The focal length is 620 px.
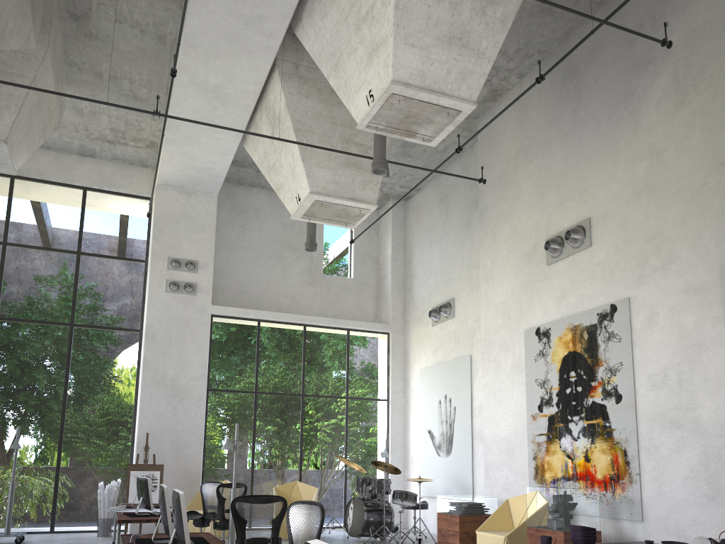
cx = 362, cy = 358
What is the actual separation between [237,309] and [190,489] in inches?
166

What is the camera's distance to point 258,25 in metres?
9.10

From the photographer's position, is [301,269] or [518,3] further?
[301,269]

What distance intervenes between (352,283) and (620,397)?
932cm

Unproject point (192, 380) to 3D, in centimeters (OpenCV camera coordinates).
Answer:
(-381, 50, 1397)

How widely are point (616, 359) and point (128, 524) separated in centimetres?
1058

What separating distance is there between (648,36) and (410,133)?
3014mm

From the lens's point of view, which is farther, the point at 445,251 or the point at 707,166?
the point at 445,251

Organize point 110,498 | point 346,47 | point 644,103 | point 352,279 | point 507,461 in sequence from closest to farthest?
point 346,47 < point 644,103 < point 507,461 < point 110,498 < point 352,279

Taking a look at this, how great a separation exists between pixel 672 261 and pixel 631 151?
1878mm

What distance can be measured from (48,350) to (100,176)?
42.9ft

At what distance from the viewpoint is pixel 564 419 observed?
379 inches

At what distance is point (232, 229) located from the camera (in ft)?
51.4

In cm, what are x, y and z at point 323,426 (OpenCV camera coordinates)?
(-203, 355, 3271)

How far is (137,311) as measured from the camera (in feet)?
106

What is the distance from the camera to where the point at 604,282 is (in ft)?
29.8

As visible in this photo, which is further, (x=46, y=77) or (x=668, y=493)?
(x=46, y=77)

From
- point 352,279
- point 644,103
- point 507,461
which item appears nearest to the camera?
point 644,103

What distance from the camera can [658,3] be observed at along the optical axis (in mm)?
8553

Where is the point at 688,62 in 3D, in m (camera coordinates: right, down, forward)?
(4.20, -3.81, 8.00)

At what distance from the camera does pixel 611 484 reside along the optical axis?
863 centimetres

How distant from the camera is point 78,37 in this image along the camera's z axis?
414 inches

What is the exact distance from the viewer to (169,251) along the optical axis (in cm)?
1421
